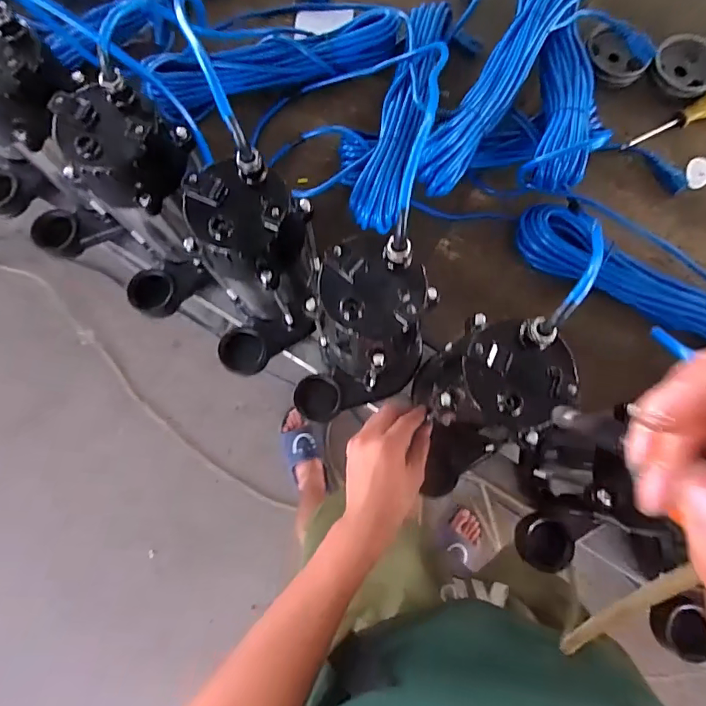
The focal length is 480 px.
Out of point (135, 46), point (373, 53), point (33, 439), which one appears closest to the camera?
point (373, 53)

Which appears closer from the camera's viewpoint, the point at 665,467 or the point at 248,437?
the point at 665,467

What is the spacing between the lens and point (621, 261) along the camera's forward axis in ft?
1.864

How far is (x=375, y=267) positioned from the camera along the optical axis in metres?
0.375

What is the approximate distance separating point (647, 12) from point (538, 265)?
460 millimetres

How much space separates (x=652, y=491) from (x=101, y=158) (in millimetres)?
448

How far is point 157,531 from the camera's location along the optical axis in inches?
55.00

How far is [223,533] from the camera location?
4.759 ft

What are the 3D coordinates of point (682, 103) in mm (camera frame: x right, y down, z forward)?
(458, -348, 631)

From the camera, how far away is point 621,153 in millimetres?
629

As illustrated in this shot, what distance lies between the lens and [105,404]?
143.6 centimetres

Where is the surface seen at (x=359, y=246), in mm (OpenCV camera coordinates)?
(6, -84, 376)

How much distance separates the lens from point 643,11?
0.688 meters

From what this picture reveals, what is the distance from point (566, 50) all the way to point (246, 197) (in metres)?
0.481

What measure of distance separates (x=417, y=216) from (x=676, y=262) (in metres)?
0.333

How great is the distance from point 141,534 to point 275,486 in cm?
37.1

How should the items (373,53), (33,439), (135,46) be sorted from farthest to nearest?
(33,439), (135,46), (373,53)

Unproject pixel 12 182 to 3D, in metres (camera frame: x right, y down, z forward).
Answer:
(-0.429, -0.217, 0.621)

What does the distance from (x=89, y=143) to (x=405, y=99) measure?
36.1 cm

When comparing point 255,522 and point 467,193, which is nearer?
point 467,193

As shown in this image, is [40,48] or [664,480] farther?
[40,48]

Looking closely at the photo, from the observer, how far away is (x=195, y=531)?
1.433 metres

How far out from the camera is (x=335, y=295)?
37.4 cm
